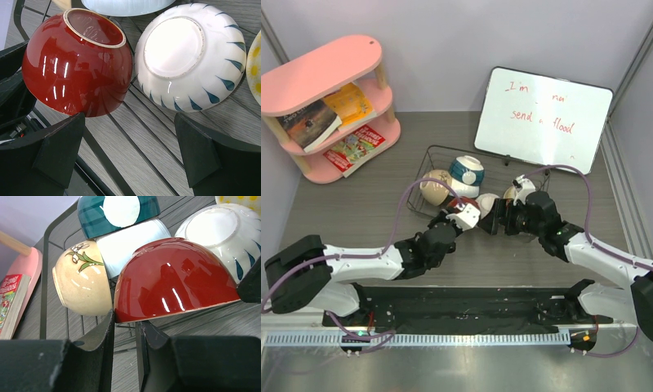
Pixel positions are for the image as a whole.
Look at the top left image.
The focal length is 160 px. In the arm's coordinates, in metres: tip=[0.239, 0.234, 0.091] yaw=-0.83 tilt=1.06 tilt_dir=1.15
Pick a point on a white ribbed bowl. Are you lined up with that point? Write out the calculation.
White ribbed bowl: at (191, 57)
Going straight down, the gripper lands at: (164, 114)
Offset right in the image ≈ 0.056 m
Offset up in the image ≈ 0.049 m
Image right, in the arm's axes = (cos(yaw), sin(yaw)) = (cos(-0.83), sin(-0.83)) = (0.675, -0.738)
Image up, in the arm's axes = (-sin(yaw), cos(yaw)) = (0.738, 0.675)
Move = offset right × image right + offset up × image up = 0.056 × (0.675, -0.738) + 0.049 × (0.738, 0.675) = (0.074, -0.008) m
New position = tip + move = (0.239, 0.234) + (0.074, -0.008) = (0.313, 0.226) m
Distance to move = √(0.074² + (-0.008)²) = 0.074 m
Lined up (within 0.02 m)? 0.074 ≥ 0.02, so no
